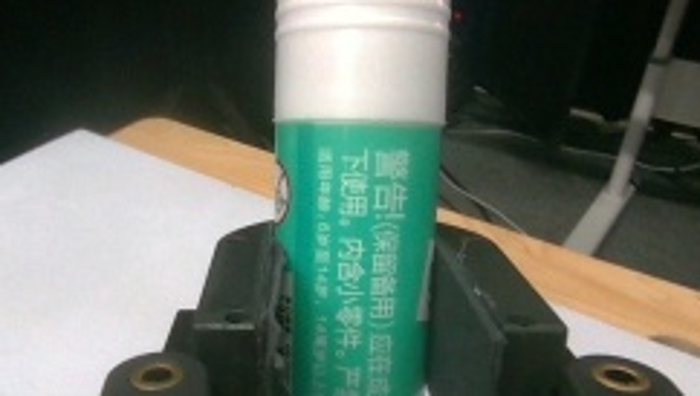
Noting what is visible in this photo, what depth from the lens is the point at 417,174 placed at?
0.09 m

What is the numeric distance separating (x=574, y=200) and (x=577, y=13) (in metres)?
0.48

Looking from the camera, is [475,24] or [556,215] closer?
[556,215]

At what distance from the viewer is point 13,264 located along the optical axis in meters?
0.43

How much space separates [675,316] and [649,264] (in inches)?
46.10

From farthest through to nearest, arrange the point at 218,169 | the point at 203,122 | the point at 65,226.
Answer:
1. the point at 203,122
2. the point at 218,169
3. the point at 65,226

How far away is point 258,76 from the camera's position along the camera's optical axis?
1.65m

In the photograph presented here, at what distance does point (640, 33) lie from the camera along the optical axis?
172.5 centimetres

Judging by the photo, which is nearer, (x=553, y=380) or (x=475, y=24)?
(x=553, y=380)

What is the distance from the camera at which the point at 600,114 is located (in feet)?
6.67

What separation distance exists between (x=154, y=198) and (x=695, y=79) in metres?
1.44

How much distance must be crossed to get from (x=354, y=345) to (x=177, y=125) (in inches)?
24.45

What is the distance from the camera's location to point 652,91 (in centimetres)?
157.8

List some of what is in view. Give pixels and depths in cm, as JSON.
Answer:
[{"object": "green glue stick", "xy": [363, 258], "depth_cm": 8.9}]

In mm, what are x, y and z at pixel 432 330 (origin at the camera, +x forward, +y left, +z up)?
(96, -12, -20)

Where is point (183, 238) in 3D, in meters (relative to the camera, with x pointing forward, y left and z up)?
(0.465, 0.126, -0.031)

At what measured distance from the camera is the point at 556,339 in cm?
7.3

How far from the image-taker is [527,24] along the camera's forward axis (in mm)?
1842
